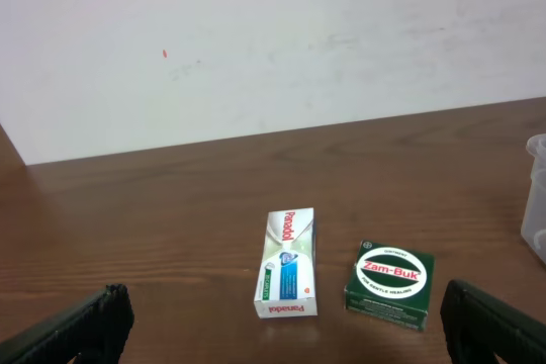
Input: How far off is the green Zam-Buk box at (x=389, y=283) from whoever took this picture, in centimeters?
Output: Roughly 26.2 centimeters.
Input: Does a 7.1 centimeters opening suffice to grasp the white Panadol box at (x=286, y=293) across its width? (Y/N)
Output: Y.
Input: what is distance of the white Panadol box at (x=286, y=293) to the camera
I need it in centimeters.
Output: Roughly 26.8 centimeters.
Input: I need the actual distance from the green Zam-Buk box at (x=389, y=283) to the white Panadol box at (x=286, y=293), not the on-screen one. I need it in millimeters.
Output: Roughly 83 millimeters.
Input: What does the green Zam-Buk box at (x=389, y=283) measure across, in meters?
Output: Roughly 0.060 meters.
